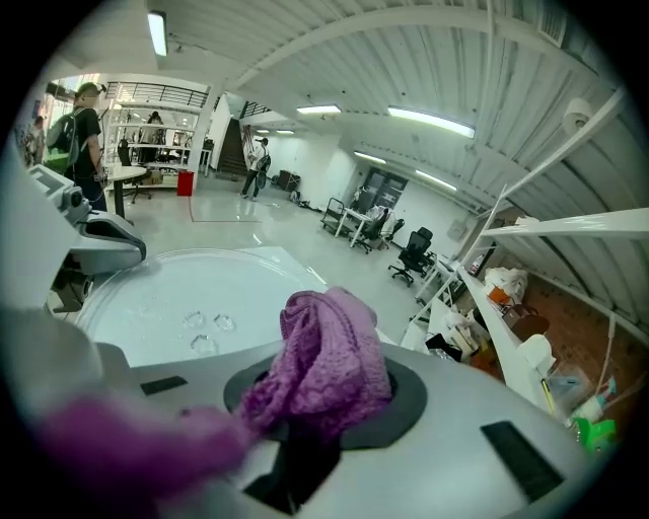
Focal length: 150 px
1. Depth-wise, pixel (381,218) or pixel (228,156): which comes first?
Pixel (381,218).
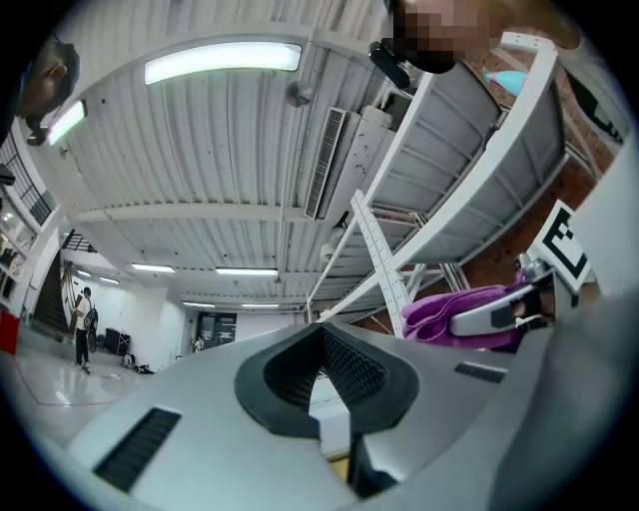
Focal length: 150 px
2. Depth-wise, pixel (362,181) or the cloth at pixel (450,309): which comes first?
The cloth at pixel (450,309).
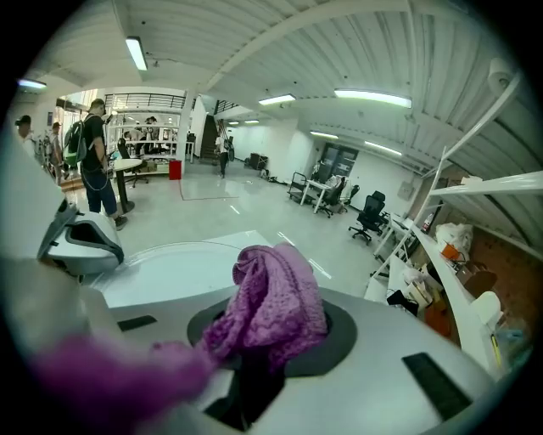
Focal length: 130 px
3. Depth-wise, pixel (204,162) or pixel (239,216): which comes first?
Pixel (239,216).
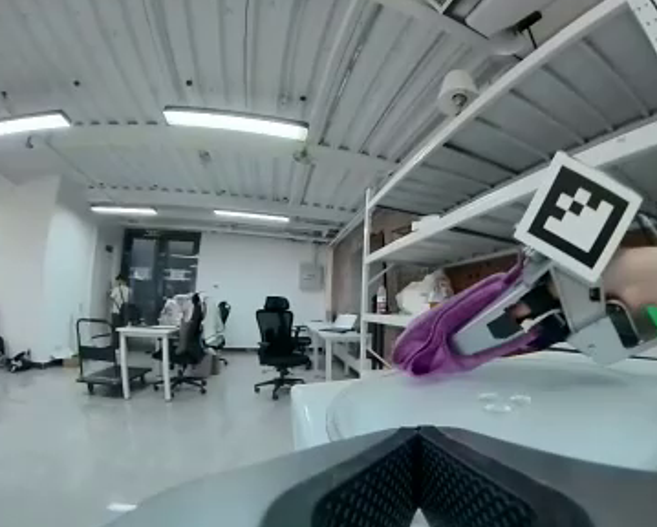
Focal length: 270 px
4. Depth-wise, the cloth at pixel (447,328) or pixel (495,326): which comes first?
Pixel (495,326).
